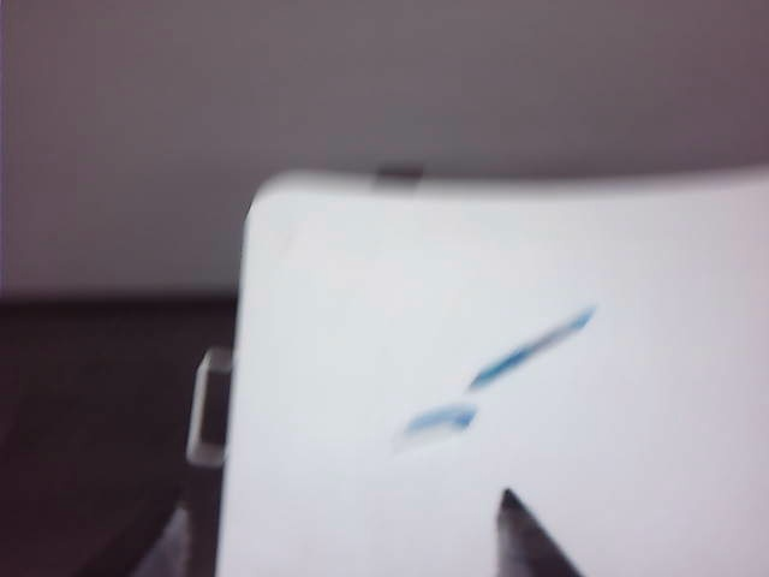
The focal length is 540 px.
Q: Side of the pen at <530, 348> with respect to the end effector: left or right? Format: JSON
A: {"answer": "right"}
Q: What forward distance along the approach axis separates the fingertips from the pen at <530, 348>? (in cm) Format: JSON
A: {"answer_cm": 33.0}
